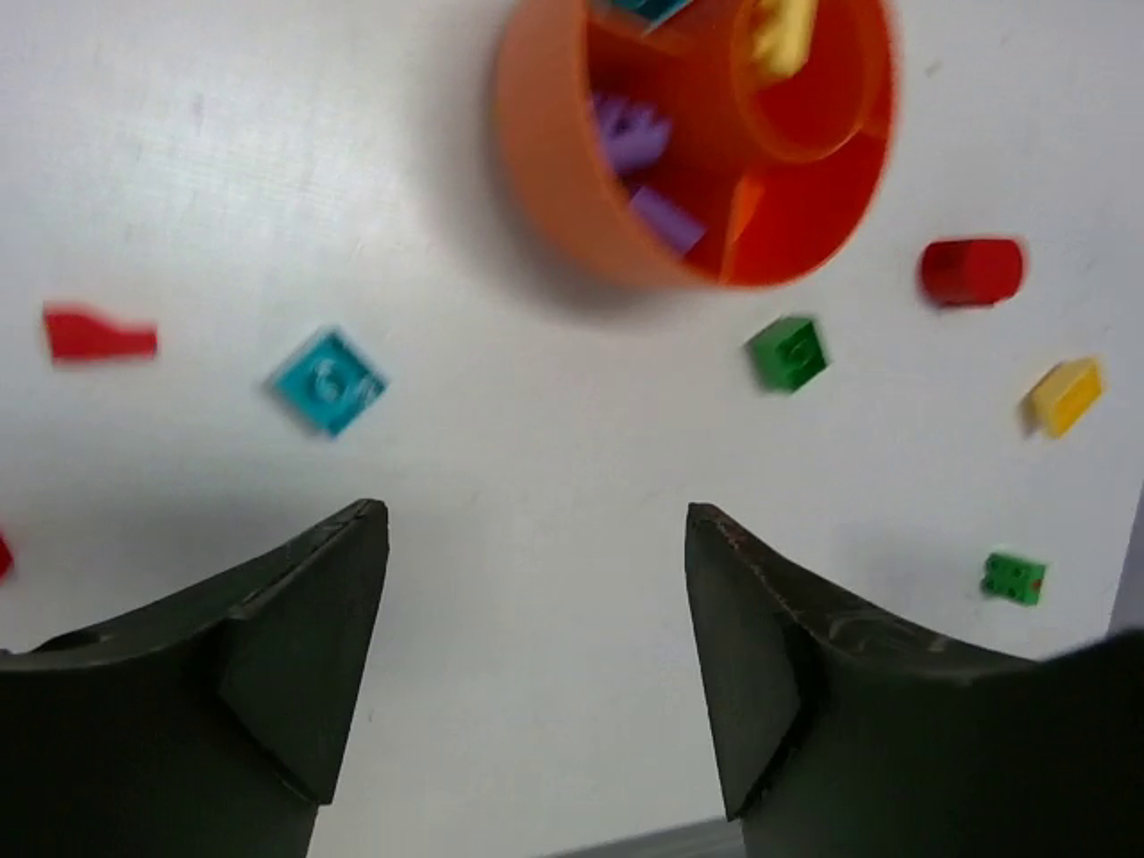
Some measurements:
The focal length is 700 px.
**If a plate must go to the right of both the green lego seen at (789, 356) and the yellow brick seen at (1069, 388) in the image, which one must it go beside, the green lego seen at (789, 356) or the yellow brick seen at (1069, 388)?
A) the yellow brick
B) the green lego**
A

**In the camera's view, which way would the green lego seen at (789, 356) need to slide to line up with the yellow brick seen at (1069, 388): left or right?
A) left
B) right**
B

